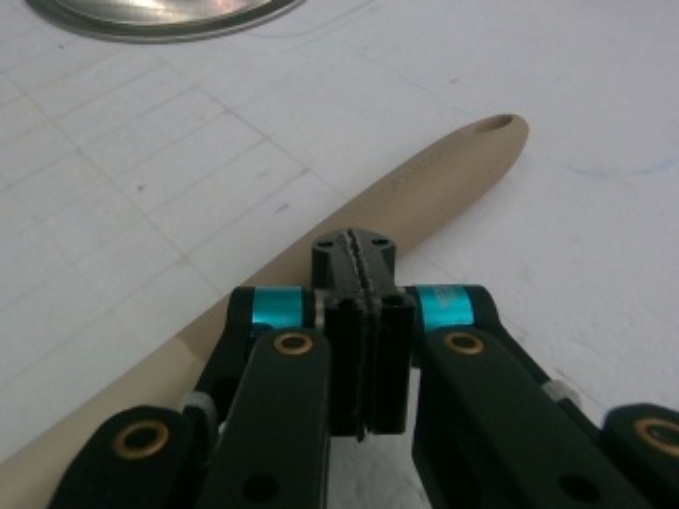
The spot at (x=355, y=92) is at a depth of 17.0 cm.
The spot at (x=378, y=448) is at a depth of 9.9 cm.
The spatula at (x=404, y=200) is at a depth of 10.7 cm.
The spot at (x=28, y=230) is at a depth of 12.6 cm.
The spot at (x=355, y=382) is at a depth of 7.5 cm.
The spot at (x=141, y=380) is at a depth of 8.9 cm.
